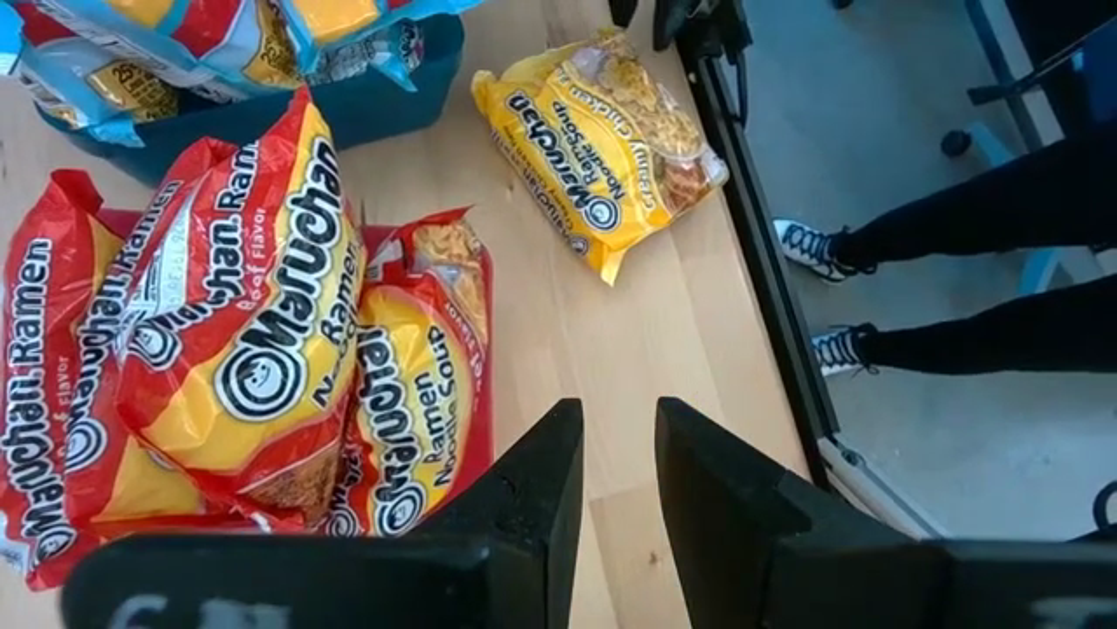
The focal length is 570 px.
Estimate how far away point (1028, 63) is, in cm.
185.1
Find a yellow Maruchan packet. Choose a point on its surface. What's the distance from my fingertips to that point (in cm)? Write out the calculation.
Where the fingertips would meet: at (616, 419), depth: about 11.0 cm
Yellow Maruchan packet: at (603, 145), depth: about 33.0 cm
Forward = object depth - fingertip depth = 33.0 - 11.0 = 22.0 cm
Right of the fingertips: about 1.3 cm
Down from the fingertips: about -12.1 cm
Distance = sqrt(forward^2 + right^2 + down^2) = sqrt(22.0^2 + 1.3^2 + (-12.1)^2) = 25.1 cm
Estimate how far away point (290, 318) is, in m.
0.16
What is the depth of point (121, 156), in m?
0.25
